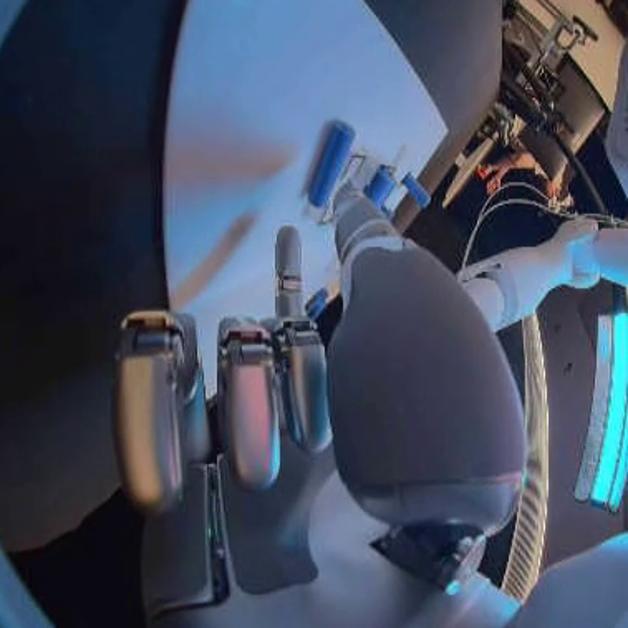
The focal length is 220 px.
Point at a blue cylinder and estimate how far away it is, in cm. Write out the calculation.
Position in the image: (335, 154)
Endpoints: (314, 206), (345, 124)
Apparent size = √((345 - 314)² + (206 - 124)²) = 88 px
Physical size ≈ 5.0 cm
Depth = focal length · physical size / apparent size = 220 · 5.0 / 88 = 12.5 cm
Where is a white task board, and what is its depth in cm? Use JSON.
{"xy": [249, 143], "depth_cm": 9.5}
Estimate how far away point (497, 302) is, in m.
0.341
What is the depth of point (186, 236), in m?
0.102
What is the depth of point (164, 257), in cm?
9.7
